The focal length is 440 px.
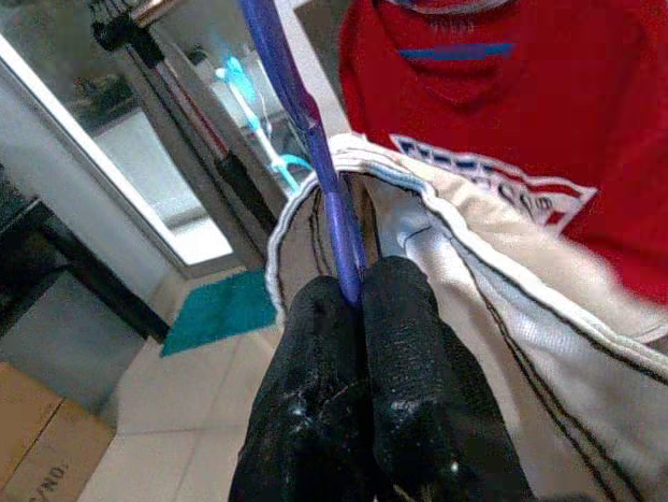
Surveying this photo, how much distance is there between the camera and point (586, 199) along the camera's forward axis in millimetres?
379

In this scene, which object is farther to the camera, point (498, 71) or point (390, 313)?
point (498, 71)

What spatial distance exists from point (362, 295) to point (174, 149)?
126.7cm

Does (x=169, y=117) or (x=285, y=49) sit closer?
(x=285, y=49)

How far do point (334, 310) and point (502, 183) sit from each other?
408 millimetres

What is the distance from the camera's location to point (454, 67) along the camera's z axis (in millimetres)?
399

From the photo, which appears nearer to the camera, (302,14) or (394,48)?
(394,48)

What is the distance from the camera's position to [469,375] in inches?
2.46

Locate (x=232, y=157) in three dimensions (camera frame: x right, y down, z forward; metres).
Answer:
(-0.135, -0.124, 0.574)

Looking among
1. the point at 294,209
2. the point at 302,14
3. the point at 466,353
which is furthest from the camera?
the point at 302,14

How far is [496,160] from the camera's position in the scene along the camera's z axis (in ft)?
1.408

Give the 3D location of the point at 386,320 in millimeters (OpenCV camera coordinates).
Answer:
(8, 11, 70)

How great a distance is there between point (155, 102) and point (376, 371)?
1274 mm

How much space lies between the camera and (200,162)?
4.064ft

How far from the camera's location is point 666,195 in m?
0.310

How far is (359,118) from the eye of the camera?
0.557 meters

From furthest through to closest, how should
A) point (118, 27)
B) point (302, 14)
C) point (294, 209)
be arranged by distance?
1. point (302, 14)
2. point (118, 27)
3. point (294, 209)

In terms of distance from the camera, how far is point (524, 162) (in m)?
0.405

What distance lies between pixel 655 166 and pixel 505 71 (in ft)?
0.441

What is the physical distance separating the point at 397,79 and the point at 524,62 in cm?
14.6

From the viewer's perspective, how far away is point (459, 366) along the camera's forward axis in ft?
0.206

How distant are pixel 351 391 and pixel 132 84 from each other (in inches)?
51.15

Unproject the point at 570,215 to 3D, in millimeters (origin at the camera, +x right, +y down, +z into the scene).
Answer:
(218, -33, 403)
